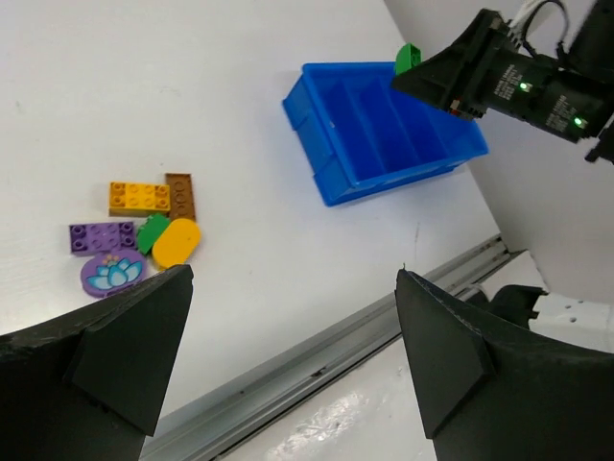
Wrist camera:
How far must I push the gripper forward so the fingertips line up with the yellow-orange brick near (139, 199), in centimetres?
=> 21 centimetres in the pointing direction.
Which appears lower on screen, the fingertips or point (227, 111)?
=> In the 2D image, the fingertips appear lower than point (227, 111).
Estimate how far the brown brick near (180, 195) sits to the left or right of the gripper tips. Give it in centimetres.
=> Probably 15 centimetres to the left.
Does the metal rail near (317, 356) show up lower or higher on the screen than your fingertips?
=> The metal rail near (317, 356) is lower in the picture.
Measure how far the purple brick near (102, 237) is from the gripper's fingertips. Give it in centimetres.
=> Around 33 centimetres to the purple brick near (102, 237).
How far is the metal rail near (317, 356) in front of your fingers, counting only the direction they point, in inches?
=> That'd be 4 inches.
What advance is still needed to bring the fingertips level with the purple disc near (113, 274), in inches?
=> Close to 5 inches.
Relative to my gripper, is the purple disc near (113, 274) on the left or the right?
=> Left, as far as I can tell.
